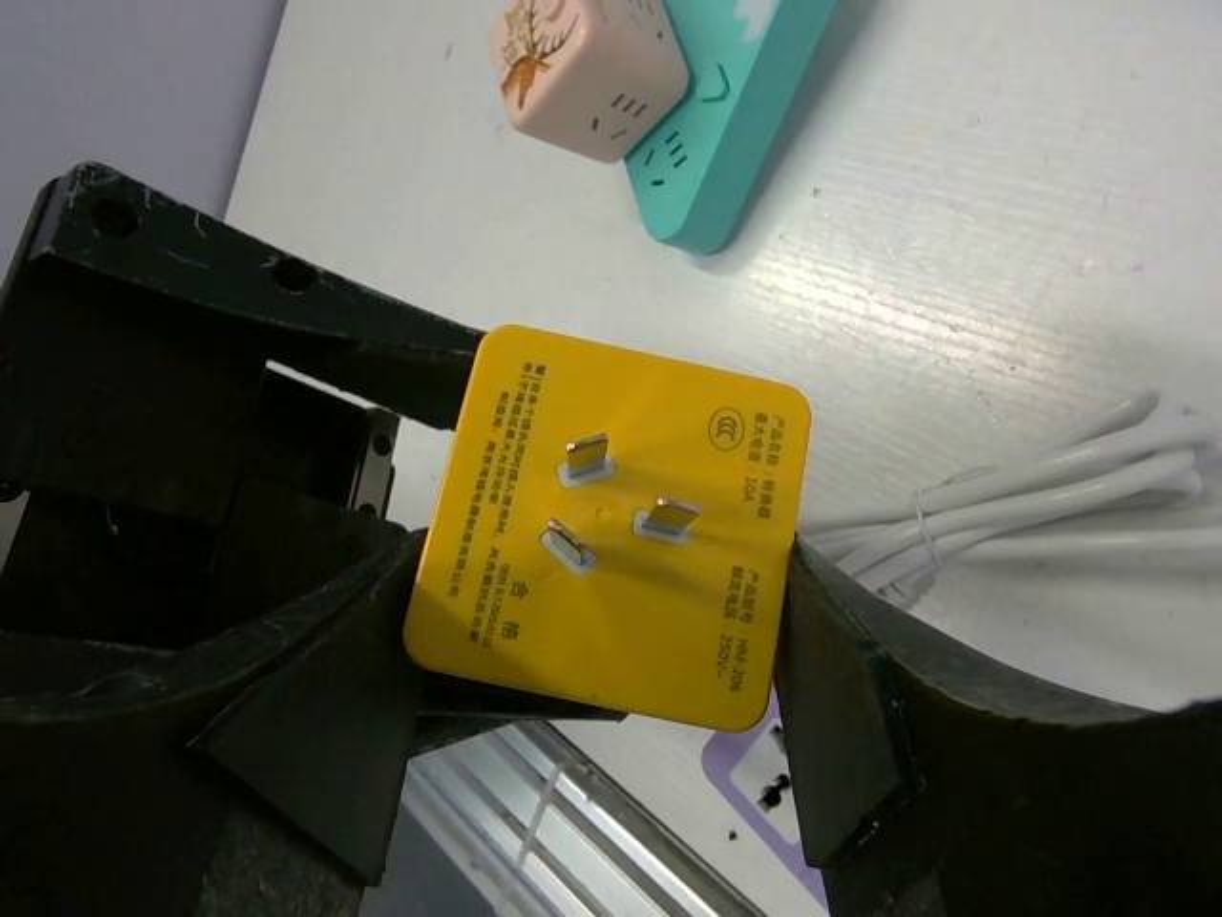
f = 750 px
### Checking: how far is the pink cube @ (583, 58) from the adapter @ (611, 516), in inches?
8.8

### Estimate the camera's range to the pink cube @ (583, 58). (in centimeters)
27.9

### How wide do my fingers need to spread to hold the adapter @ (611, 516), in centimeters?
5.8

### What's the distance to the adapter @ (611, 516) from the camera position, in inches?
4.9

